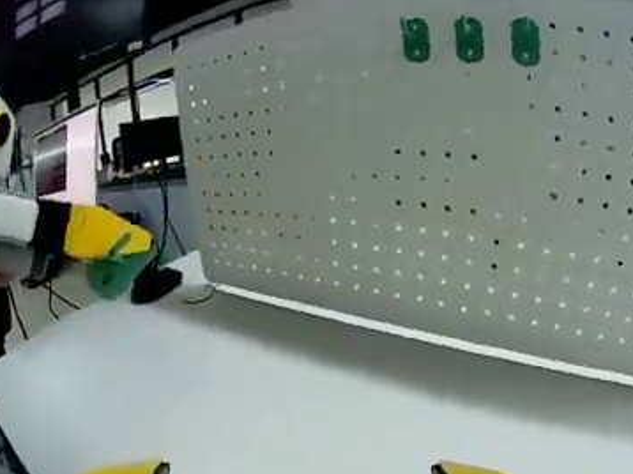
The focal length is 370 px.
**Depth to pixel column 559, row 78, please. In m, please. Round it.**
0.25 meters

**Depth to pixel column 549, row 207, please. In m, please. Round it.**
0.29 meters

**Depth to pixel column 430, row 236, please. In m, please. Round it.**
0.37 meters

